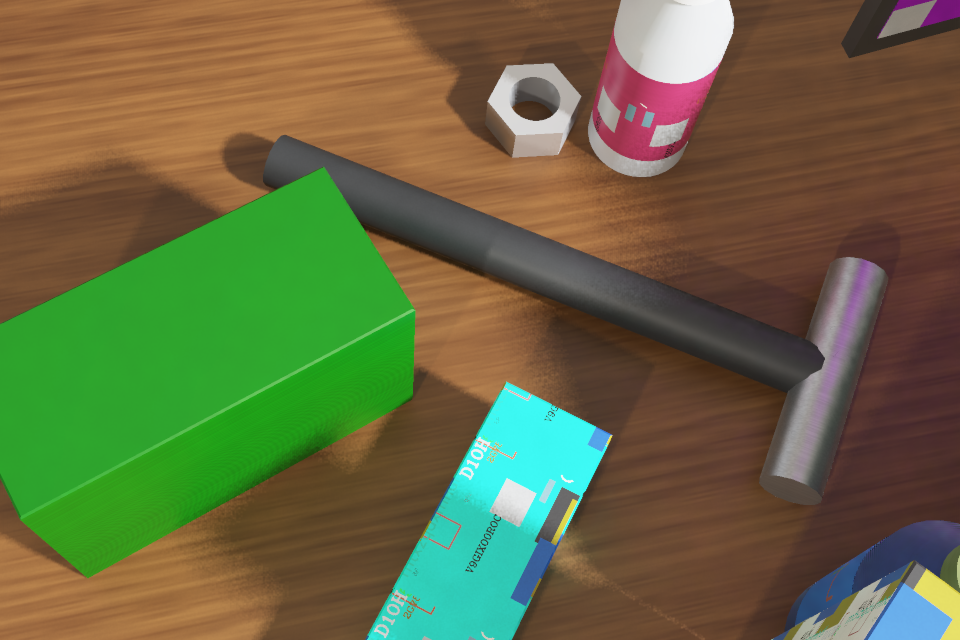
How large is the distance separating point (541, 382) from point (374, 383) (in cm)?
8.8

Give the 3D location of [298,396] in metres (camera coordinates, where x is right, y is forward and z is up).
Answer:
(-0.067, 0.456, -0.028)

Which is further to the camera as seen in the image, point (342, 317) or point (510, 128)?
point (510, 128)

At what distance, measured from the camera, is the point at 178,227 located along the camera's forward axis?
1.850 feet

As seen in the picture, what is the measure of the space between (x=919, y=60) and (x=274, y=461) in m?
0.381

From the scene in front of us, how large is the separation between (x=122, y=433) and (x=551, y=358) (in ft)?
0.660

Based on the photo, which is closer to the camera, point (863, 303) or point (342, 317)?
point (342, 317)

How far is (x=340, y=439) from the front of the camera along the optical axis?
20.83 inches

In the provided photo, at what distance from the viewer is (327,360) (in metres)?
0.442

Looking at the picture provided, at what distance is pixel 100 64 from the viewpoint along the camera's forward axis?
59.5 centimetres

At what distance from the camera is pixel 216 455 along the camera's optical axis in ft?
1.512

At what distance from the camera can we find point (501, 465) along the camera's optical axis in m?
0.488

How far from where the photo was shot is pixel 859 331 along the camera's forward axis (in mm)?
536

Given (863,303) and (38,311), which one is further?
(863,303)

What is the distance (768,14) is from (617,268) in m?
0.182

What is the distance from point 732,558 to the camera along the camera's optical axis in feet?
1.703

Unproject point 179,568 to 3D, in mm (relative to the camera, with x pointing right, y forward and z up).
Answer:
(-123, 503, -101)
